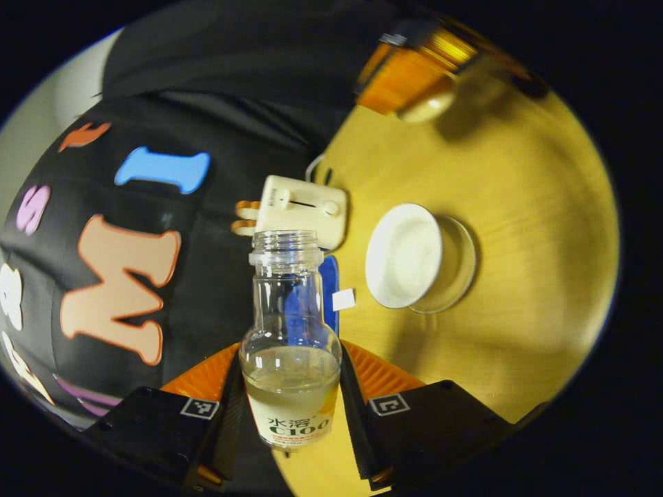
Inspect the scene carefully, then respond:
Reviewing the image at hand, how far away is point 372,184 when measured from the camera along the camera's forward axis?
1.243 feet

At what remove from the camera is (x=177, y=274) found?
0.398 m

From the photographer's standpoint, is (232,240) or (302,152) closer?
(232,240)

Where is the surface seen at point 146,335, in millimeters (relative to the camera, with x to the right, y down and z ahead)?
(-382, 217, 311)

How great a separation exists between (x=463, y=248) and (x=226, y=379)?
0.678ft

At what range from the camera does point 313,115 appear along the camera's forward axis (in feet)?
2.087

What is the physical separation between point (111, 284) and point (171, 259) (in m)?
0.171

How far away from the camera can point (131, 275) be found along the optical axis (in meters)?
0.331

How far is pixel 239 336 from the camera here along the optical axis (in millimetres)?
429

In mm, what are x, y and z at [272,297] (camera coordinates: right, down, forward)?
(-28, 27, 100)

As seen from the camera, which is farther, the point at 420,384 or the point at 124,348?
the point at 124,348

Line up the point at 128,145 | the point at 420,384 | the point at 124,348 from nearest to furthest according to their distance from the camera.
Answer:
the point at 420,384, the point at 124,348, the point at 128,145

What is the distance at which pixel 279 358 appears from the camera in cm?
9.4

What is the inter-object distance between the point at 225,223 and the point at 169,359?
399mm

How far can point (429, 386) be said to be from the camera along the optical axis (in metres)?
0.073

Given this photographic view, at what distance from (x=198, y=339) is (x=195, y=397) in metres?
0.429

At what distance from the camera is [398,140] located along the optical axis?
0.319m

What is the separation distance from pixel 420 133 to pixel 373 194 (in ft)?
0.477

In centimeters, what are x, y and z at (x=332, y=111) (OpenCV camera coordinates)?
(2.8, -49.5, 58.1)

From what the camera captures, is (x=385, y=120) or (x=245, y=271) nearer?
(x=385, y=120)

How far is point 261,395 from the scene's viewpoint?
0.088 metres

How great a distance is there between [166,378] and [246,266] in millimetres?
371

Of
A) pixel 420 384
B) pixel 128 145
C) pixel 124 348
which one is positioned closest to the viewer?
pixel 420 384
